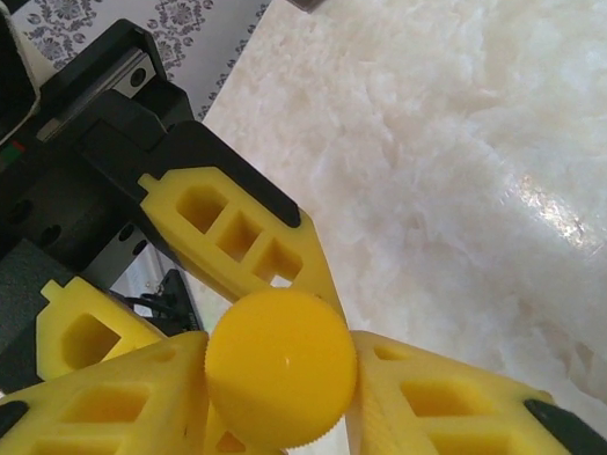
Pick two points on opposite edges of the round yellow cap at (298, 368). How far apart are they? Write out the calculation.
True size ~ 2.4 cm
Endpoints: (205, 368), (356, 368)
Apparent size = 356 - 205 = 151 px
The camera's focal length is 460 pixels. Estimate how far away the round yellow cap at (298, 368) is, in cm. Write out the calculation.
Depth = focal length * true size / apparent size = 460 * 2.4 / 151 = 7.3 cm
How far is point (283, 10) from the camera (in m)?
0.558
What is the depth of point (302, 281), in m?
0.111
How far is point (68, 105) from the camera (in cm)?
11.9
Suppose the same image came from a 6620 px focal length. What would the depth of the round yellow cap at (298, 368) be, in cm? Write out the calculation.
Depth = focal length * true size / apparent size = 6620 * 2.4 / 151 = 105.2 cm
